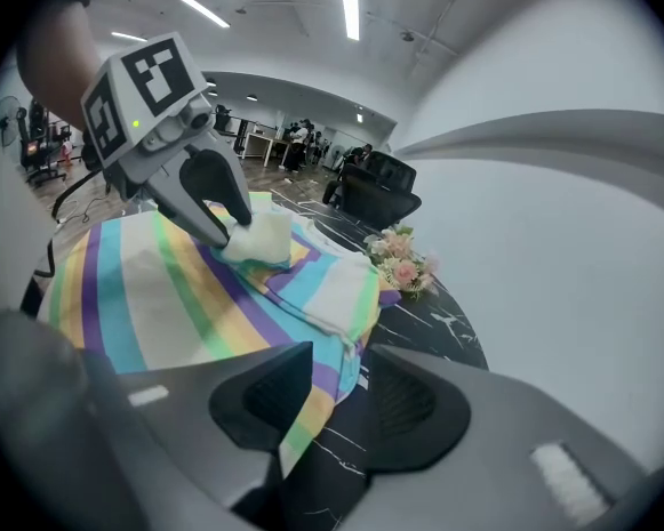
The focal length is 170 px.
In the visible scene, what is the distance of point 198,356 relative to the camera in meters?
0.13

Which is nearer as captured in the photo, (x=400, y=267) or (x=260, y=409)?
(x=260, y=409)

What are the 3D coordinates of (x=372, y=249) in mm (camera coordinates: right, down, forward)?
(90, -36, 378)

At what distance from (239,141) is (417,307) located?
15.224 feet

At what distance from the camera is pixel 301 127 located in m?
3.96

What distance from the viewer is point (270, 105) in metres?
3.49

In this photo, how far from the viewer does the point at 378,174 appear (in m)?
0.89

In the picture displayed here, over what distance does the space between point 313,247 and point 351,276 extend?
127 millimetres

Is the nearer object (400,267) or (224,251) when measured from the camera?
(224,251)

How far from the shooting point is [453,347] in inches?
10.16

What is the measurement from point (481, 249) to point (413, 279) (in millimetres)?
617

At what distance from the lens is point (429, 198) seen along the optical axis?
4.249 ft

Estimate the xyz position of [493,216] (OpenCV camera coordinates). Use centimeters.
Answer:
(75.4, -22.7, 60.0)

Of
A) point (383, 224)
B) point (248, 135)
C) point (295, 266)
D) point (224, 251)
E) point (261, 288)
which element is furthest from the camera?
point (248, 135)

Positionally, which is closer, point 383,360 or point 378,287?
point 383,360

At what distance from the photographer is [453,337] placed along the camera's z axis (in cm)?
28.2

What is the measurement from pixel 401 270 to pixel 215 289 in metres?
0.30

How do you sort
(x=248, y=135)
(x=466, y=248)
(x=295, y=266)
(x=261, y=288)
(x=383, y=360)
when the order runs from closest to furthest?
(x=383, y=360) < (x=261, y=288) < (x=295, y=266) < (x=466, y=248) < (x=248, y=135)

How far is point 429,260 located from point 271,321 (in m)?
0.35

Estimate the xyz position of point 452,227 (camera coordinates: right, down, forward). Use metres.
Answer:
(0.726, -0.226, 0.894)

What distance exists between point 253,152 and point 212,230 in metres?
5.05

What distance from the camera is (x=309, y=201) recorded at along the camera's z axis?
0.58m

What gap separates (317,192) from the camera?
3554 millimetres
